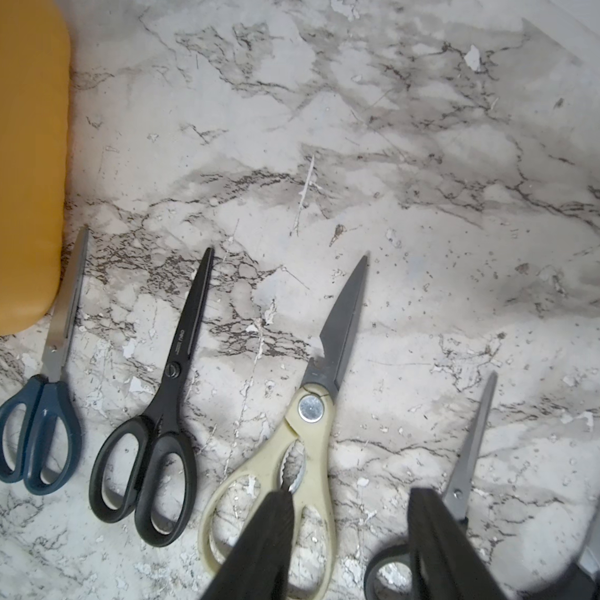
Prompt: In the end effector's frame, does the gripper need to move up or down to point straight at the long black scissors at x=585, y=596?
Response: Go down.

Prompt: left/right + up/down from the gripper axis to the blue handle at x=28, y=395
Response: It's 21.2 cm left and 6.5 cm down in the gripper's frame.

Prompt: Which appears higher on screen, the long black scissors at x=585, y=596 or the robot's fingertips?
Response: In the shot, the robot's fingertips appear higher than the long black scissors at x=585, y=596.

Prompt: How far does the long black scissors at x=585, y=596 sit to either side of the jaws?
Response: 12.1 cm right, more or less.

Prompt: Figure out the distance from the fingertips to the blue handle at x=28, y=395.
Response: approx 25.5 cm

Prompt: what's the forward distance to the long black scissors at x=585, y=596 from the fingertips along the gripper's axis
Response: 3.7 cm.

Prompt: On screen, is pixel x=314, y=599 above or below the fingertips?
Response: In the frame, pixel x=314, y=599 is below the fingertips.

